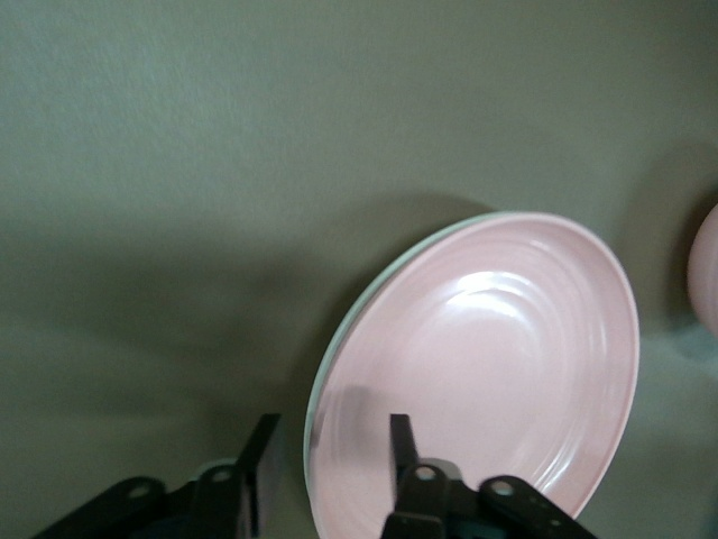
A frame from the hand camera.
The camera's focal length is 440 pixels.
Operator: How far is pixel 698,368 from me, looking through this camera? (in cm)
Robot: about 32.1 cm
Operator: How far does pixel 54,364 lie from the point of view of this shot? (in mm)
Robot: about 159 mm
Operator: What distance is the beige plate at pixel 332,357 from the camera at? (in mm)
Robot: about 182 mm
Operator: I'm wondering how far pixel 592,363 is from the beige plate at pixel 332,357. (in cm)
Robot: about 15.5 cm
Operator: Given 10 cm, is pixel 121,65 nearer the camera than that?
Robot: no
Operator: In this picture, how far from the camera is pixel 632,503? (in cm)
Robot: about 32.0 cm
